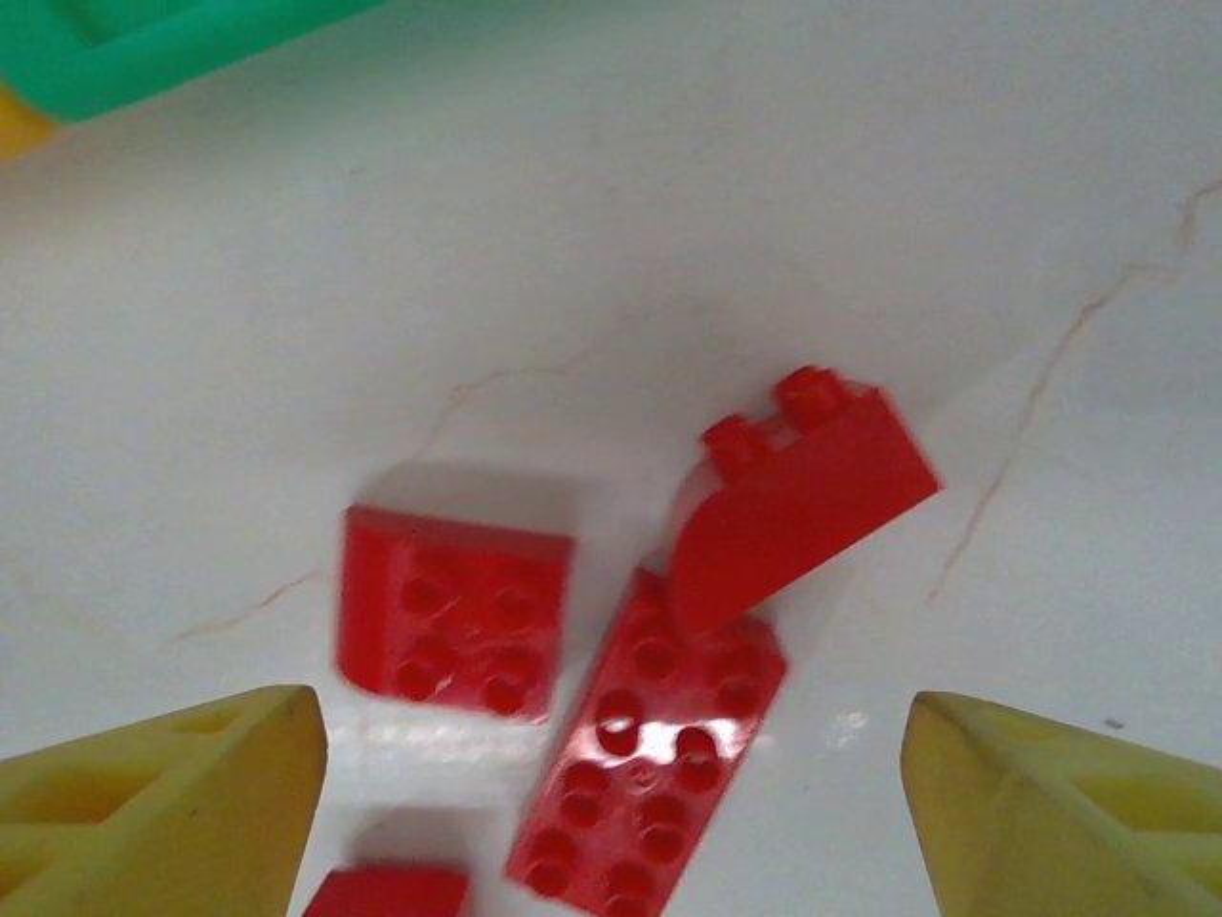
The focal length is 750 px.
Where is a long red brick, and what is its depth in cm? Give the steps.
Position in the image: (652, 763)
Endpoints: (573, 723), (725, 791)
Size in pixels = √((725 − 573)² + (791 − 723)²) = 167 px
Actual size ≈ 3.0 cm
Distance from the camera = focal length × actual size / size in pixels = 750 × 3.0 / 167 = 13.5 cm
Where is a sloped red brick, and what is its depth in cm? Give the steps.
Position in the image: (802, 497)
Endpoints: (672, 552), (896, 413)
Size in pixels = √((896 − 672)² + (552 − 413)²) = 264 px
Actual size ≈ 4.1 cm
Distance from the camera = focal length × actual size / size in pixels = 750 × 4.1 / 264 = 11.6 cm
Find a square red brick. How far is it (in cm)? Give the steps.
Position in the image: (459, 614)
Endpoints: (435, 703), (462, 522)
Size in pixels = √((462 − 435)² + (703 − 522)²) = 183 px
Actual size ≈ 3.4 cm
Distance from the camera = focal length × actual size / size in pixels = 750 × 3.4 / 183 = 13.9 cm
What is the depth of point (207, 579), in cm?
16.0
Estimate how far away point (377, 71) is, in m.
0.141
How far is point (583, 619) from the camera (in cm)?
15.5
